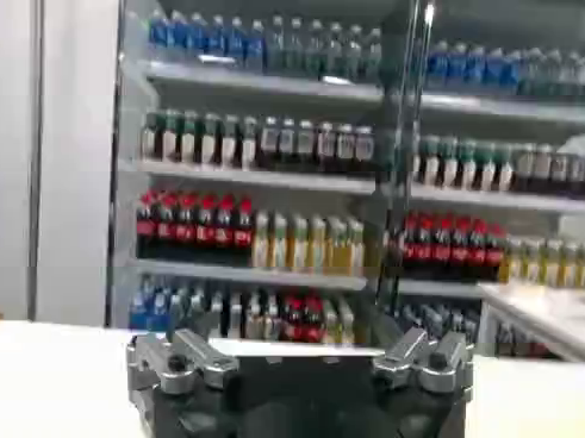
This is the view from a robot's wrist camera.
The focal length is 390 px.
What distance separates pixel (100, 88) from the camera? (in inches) 76.5 in
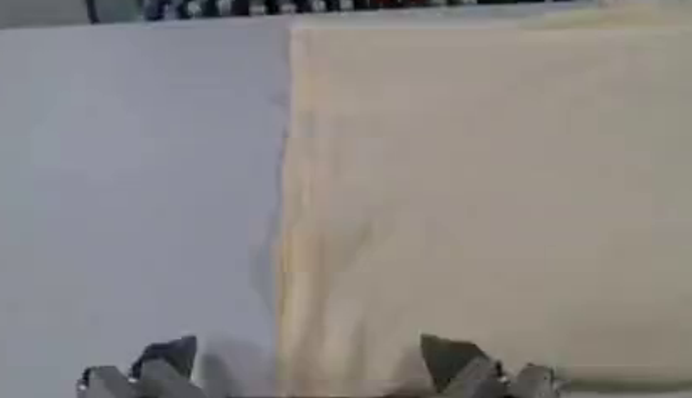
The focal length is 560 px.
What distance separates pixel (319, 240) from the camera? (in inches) 11.4 in
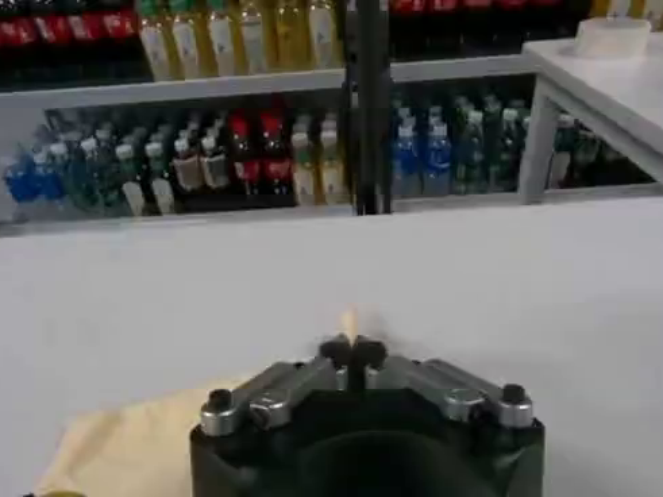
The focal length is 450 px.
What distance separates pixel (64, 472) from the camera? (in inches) 6.9 in
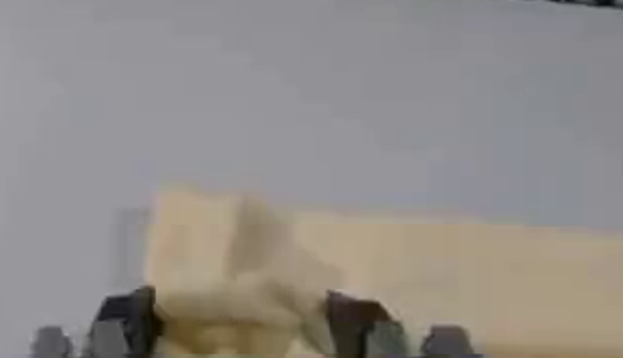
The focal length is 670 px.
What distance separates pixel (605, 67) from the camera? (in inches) 20.3 in
